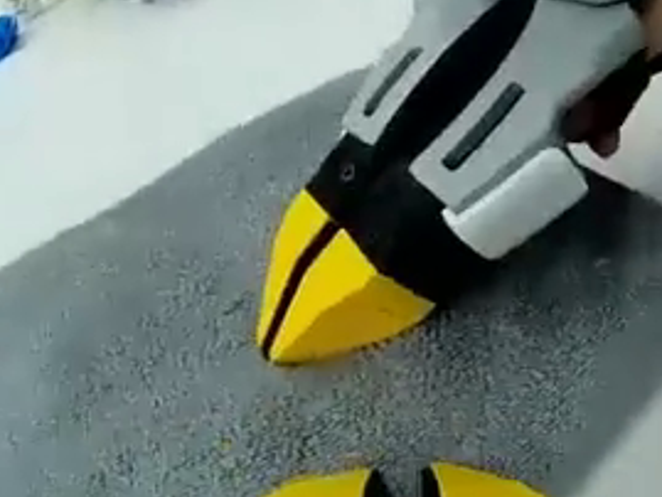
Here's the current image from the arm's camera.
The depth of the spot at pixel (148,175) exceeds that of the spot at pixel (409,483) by 13 centimeters.
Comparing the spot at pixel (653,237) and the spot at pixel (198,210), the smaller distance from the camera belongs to the spot at pixel (653,237).
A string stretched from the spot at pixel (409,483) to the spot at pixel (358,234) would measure 7 centimeters.
